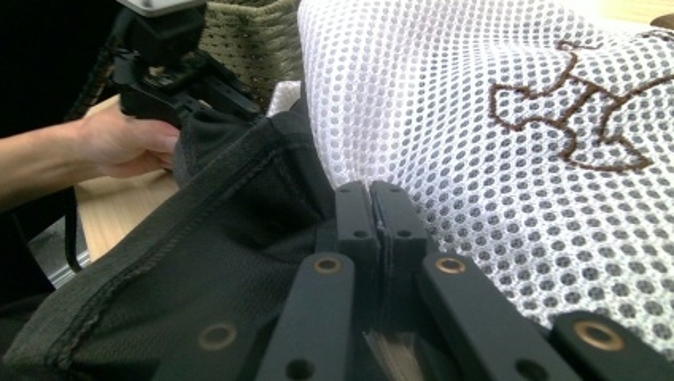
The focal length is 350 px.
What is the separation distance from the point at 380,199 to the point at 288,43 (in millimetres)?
194

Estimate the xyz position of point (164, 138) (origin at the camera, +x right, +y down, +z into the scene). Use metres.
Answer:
(-0.116, -0.035, 0.232)

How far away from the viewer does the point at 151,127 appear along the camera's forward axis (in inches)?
9.18

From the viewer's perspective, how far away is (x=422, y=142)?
0.123 m

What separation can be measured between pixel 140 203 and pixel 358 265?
29.8 cm

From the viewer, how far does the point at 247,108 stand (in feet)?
0.860

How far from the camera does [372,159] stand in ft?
0.430

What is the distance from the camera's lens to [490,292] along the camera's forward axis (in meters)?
0.062

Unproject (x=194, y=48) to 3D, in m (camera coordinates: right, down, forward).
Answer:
(-0.102, -0.102, 0.248)

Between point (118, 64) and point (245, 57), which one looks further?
point (245, 57)

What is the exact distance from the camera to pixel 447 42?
0.158 meters

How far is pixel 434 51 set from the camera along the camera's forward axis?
15.5cm

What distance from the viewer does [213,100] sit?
0.847 ft

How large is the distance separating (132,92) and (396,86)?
0.582ft

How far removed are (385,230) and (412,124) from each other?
63mm

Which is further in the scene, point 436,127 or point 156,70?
point 156,70

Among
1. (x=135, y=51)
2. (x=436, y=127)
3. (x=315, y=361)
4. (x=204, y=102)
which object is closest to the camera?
(x=315, y=361)

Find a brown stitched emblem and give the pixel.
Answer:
(590, 111)
